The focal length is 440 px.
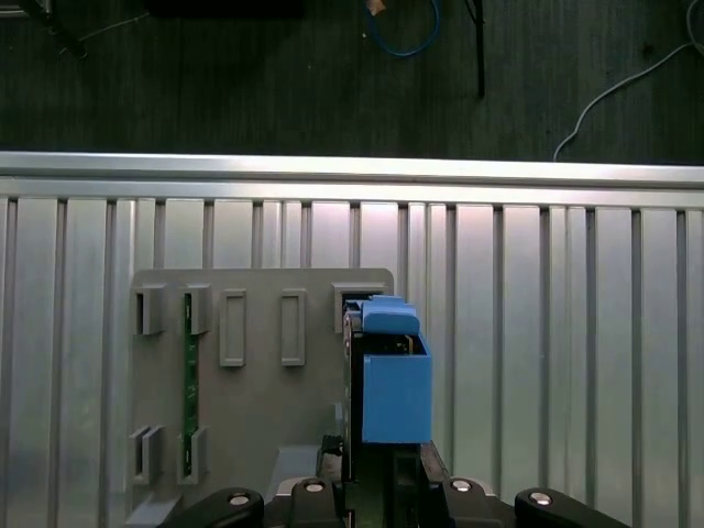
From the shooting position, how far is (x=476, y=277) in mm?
361

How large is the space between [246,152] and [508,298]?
3.214 feet

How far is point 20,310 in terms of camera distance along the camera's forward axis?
0.345m

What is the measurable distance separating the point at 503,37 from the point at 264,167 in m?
1.154

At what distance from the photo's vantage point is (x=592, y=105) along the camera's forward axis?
48.26 inches

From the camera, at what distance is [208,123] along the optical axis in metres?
1.180

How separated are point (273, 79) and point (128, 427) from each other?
3.501 feet

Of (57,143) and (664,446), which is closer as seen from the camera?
(664,446)

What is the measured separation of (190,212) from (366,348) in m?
0.270

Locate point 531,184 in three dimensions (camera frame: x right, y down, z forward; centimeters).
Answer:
(15.3, -7.2, 36.8)

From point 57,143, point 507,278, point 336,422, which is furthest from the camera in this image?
point 57,143

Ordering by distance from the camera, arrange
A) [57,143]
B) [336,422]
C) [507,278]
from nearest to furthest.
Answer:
1. [336,422]
2. [507,278]
3. [57,143]

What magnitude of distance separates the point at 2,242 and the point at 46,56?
45.01 inches

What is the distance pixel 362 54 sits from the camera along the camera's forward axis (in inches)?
47.43

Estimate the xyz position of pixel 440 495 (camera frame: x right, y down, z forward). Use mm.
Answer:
(22, 57, 108)

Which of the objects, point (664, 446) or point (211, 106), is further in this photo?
point (211, 106)

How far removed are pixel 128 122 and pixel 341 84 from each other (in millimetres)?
592

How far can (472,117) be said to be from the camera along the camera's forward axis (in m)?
1.209

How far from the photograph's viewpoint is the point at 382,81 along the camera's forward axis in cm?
120.3

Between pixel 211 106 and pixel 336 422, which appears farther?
pixel 211 106

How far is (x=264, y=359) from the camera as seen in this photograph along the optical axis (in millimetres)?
341

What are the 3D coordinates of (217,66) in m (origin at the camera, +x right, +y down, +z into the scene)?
(-0.371, -0.558, 1.190)

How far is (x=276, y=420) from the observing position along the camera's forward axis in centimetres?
34.0
